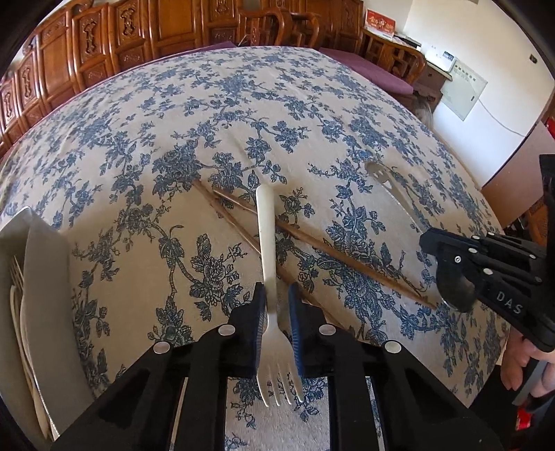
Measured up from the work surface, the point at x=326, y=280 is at 0.0 centimetres.
